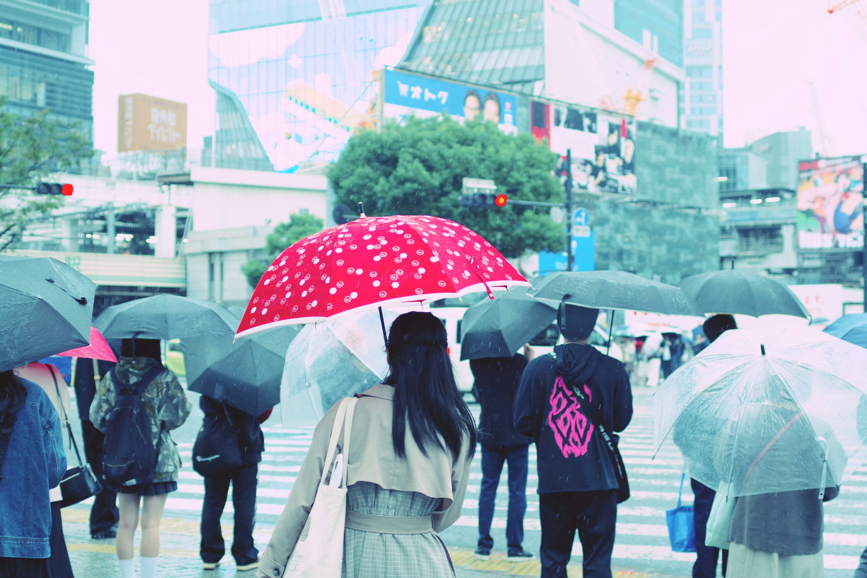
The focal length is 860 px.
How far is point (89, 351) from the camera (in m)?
4.16
